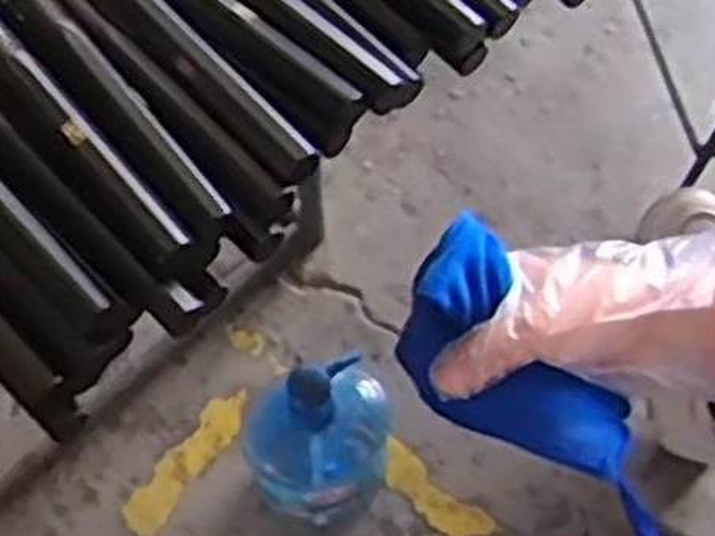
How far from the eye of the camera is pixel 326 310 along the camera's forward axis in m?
1.02

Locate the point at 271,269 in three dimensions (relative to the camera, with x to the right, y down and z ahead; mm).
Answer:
(-84, 2, 1030)

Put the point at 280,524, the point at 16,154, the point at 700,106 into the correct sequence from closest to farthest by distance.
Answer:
1. the point at 16,154
2. the point at 280,524
3. the point at 700,106

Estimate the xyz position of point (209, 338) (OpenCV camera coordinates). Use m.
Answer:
(-0.141, 0.067, 1.005)

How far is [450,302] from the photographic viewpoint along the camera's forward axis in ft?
1.59

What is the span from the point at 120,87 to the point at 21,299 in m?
0.10

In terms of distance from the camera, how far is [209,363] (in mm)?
1004

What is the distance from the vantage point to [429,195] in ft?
3.46

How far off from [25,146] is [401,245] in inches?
23.84

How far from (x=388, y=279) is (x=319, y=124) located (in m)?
0.56

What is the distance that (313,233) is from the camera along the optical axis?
1.03 m

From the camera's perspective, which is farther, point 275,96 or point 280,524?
point 280,524

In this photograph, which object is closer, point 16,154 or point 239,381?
point 16,154

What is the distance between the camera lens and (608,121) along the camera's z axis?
1.07 meters

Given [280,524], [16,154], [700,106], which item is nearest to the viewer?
[16,154]

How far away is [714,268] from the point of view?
49.1 centimetres

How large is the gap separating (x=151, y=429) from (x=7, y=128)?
0.56 meters

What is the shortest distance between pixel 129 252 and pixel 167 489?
55.5cm

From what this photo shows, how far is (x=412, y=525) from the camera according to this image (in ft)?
3.06

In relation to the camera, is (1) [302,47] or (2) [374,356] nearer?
(1) [302,47]

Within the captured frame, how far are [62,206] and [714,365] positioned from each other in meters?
0.29

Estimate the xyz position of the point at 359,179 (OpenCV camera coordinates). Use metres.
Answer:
(0.001, -0.087, 1.046)

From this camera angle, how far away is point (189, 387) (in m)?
1.00
